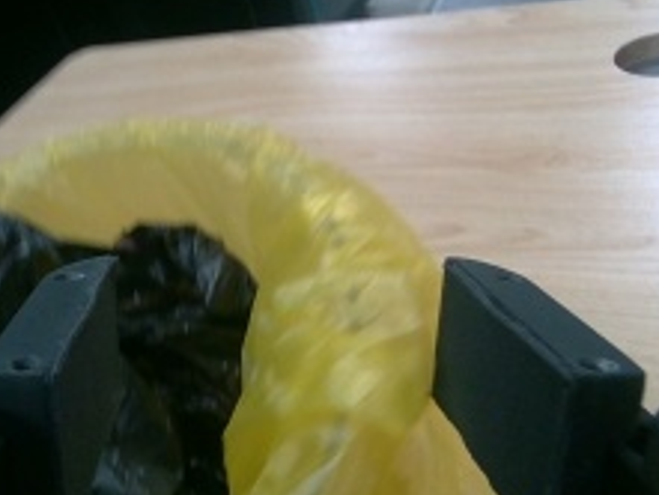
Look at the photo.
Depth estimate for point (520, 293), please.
Somewhere near 3.7 inches.
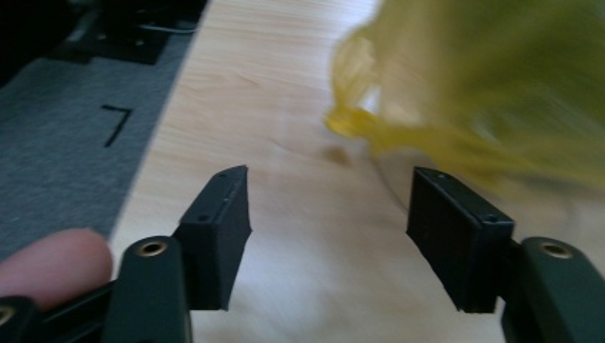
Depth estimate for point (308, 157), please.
Somewhere near 7.7 inches.
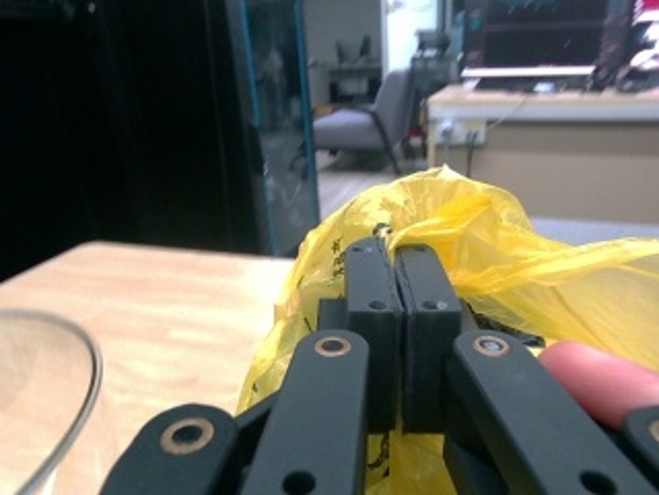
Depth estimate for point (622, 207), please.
Somewhere near 56.9 inches.
